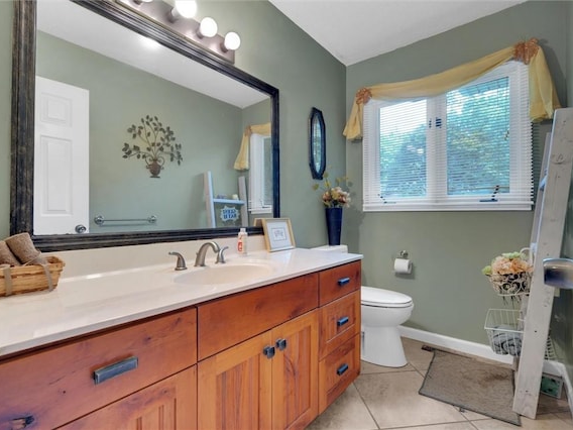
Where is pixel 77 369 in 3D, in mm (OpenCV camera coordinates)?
(-452, 334, 616)

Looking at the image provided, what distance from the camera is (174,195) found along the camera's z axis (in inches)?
55.1

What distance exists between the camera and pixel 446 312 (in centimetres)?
228

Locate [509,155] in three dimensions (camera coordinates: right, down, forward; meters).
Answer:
(1.56, -0.41, 2.03)

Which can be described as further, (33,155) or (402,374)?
(402,374)

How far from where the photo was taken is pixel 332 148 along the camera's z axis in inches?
102

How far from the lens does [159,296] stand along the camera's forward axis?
2.73ft

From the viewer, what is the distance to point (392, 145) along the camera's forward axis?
8.37ft

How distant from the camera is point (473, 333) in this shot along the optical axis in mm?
2175

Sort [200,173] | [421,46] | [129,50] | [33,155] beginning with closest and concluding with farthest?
[33,155] < [129,50] < [200,173] < [421,46]

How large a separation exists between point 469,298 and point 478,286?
12 cm

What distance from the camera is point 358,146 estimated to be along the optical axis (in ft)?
8.91

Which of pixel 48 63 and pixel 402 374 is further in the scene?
pixel 402 374

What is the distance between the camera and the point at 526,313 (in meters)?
1.60

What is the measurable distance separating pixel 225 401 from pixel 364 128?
2400 millimetres

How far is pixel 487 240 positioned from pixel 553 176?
0.71 m

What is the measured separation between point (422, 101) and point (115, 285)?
253cm

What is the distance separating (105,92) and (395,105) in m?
2.22

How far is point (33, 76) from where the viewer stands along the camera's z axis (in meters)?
0.98

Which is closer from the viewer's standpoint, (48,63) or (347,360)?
(48,63)

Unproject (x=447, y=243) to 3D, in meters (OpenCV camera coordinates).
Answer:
(1.26, 0.22, 2.28)

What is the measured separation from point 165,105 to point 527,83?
2.30m

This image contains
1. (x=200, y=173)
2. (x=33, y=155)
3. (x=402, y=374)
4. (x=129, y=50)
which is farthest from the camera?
(x=402, y=374)
